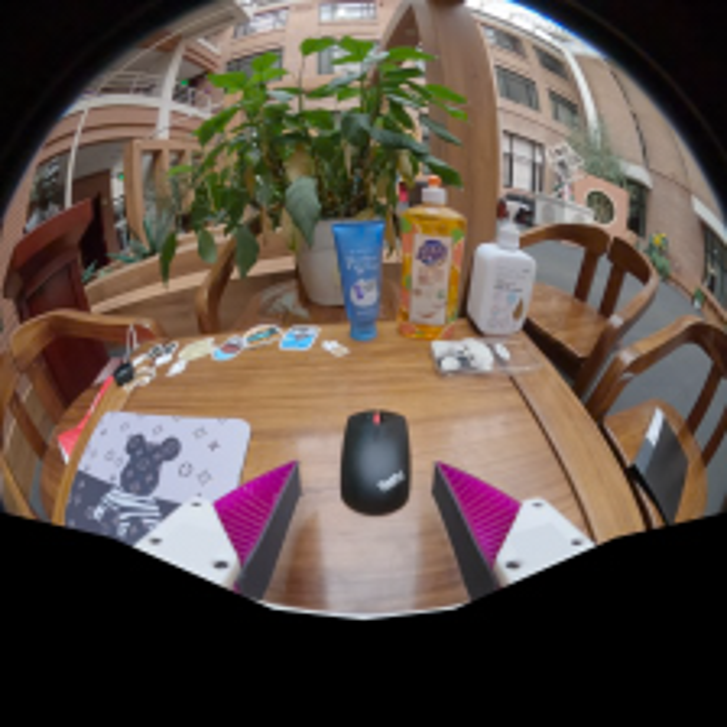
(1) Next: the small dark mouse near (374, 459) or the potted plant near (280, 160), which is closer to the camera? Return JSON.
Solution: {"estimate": "small dark mouse"}
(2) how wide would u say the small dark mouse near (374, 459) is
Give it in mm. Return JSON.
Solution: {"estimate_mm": 51}
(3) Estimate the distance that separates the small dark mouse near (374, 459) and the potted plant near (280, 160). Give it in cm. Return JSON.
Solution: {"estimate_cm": 71.5}
